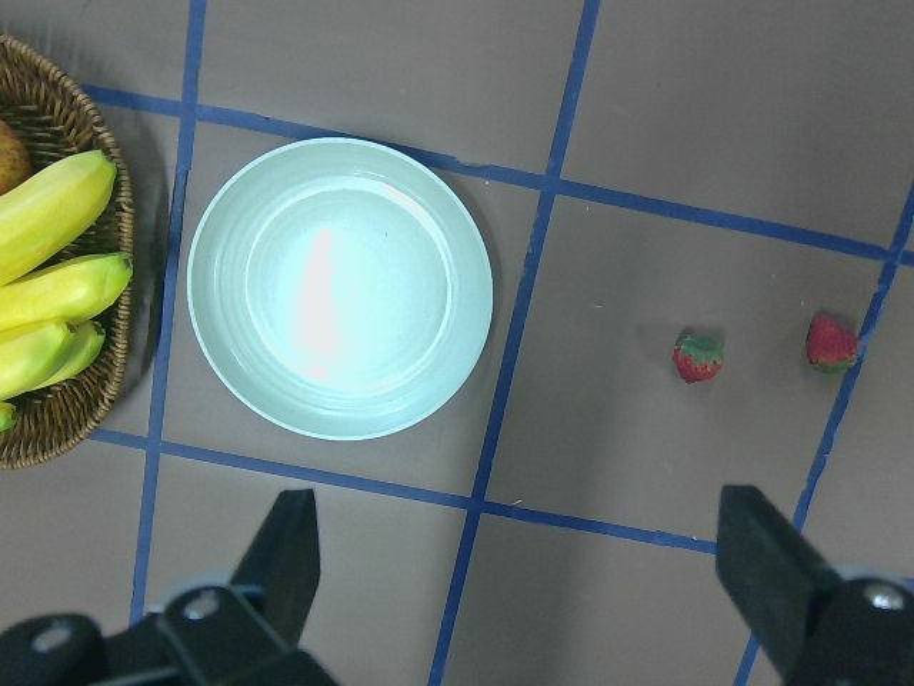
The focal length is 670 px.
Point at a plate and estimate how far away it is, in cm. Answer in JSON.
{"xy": [340, 272], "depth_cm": 44.5}
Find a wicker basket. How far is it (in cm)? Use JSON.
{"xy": [46, 107], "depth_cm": 41.6}
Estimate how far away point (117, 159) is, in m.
0.399
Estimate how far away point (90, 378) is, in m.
0.445
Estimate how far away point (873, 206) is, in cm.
44.3
